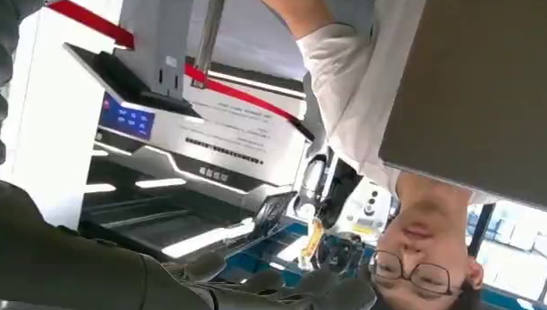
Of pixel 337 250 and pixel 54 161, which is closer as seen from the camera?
pixel 337 250

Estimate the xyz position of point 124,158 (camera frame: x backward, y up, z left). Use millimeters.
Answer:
(-7954, -79, 3092)

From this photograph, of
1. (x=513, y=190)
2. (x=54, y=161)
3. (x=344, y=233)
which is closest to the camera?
(x=513, y=190)

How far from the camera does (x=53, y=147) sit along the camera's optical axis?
332.6 centimetres

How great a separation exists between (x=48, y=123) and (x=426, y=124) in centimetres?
362.5

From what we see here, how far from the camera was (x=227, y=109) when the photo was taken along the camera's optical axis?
7796 mm

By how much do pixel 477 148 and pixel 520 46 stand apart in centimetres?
6.4

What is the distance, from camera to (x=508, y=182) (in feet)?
0.644

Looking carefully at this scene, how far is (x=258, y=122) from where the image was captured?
767.6cm

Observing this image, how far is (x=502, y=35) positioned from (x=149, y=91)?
4.120 ft

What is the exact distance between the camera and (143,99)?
4.172 feet

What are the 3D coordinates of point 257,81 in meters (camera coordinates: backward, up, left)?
(-7.291, 1.350, 0.305)

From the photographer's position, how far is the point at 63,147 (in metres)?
3.437

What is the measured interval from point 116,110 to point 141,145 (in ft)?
2.813

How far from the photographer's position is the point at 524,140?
20.1 centimetres

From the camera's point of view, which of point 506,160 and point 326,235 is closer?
point 506,160

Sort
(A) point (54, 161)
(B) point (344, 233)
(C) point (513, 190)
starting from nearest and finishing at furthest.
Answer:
(C) point (513, 190), (B) point (344, 233), (A) point (54, 161)

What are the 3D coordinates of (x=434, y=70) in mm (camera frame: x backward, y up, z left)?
(-221, 47, -90)

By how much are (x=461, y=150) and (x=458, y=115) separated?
20mm

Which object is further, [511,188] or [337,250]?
[337,250]

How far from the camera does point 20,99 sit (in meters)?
2.944

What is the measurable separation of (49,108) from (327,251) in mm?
2589

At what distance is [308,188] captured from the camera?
204.2 centimetres
